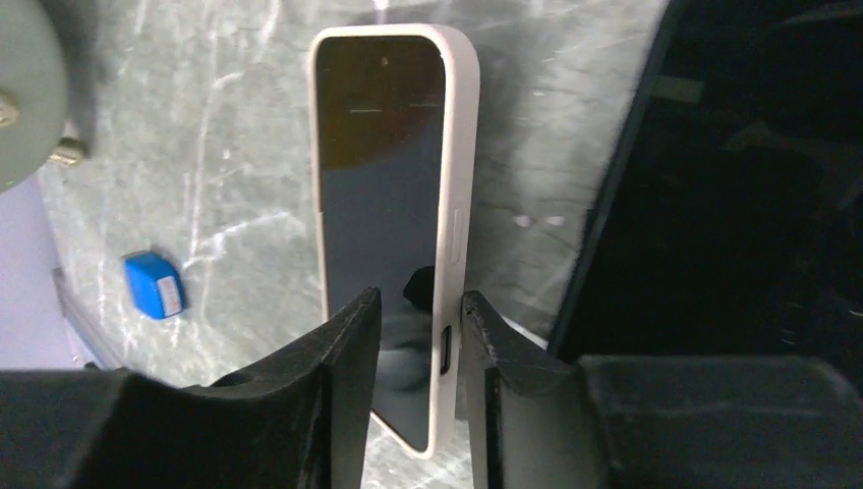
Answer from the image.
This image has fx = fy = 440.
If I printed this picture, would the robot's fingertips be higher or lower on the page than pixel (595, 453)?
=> higher
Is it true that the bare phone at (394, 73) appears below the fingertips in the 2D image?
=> no
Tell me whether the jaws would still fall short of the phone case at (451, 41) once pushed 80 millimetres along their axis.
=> no
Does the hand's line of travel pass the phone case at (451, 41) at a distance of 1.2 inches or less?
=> no
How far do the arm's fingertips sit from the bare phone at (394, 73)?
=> approximately 0.072 metres
